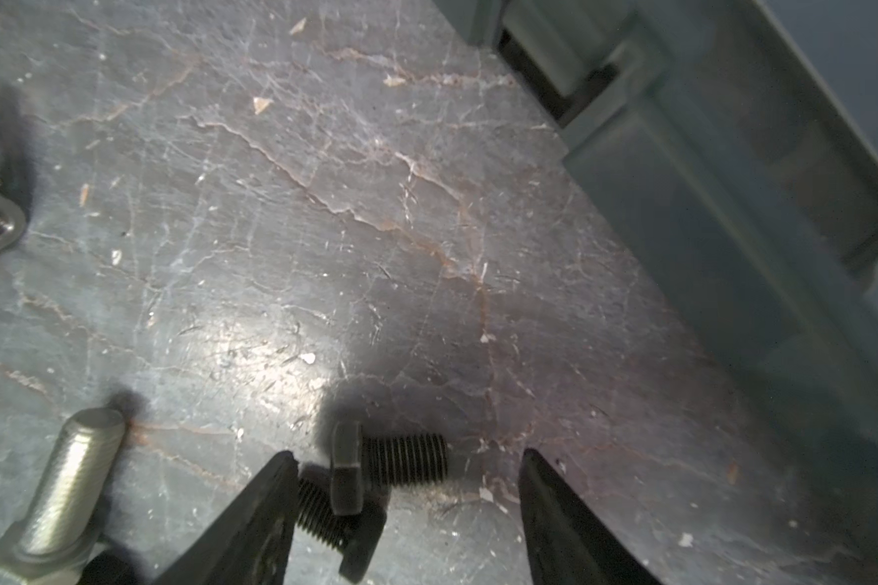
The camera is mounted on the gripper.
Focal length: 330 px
Align with the silver screw located at (69, 490): left or right?

left

